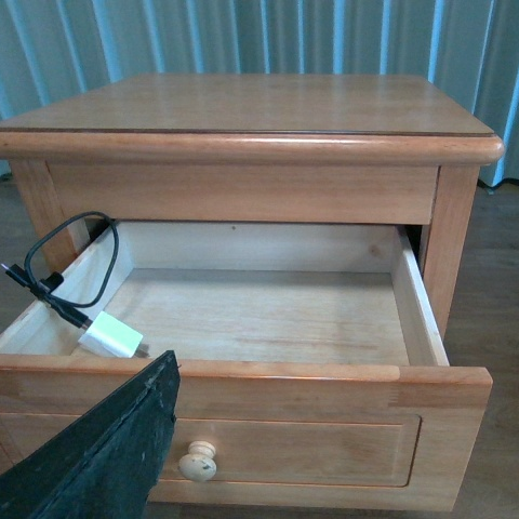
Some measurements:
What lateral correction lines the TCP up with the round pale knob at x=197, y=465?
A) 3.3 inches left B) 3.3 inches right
A) 3.3 inches left

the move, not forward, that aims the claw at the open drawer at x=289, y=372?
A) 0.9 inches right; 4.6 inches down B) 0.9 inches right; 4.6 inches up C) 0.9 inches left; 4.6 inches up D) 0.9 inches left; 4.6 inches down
D) 0.9 inches left; 4.6 inches down

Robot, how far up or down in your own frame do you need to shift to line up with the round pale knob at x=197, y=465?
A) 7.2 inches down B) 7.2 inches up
A) 7.2 inches down

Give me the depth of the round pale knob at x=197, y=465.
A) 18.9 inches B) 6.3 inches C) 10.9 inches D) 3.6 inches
C) 10.9 inches

